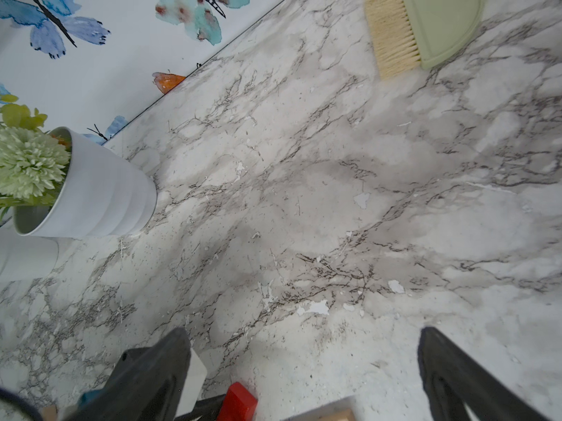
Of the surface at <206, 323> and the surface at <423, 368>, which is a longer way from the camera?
The surface at <206, 323> is more distant.
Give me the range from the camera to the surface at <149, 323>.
About 0.329 metres.
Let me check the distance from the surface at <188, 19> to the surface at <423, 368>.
My estimate is 0.482 metres.
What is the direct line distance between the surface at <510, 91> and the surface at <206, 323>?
Just about 0.374 metres.
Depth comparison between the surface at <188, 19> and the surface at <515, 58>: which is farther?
The surface at <188, 19> is deeper.
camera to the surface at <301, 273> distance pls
Roughly 0.244 metres from the viewpoint.
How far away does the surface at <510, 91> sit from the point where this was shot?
Approximately 0.189 metres.
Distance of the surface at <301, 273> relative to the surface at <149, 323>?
roughly 0.228 metres
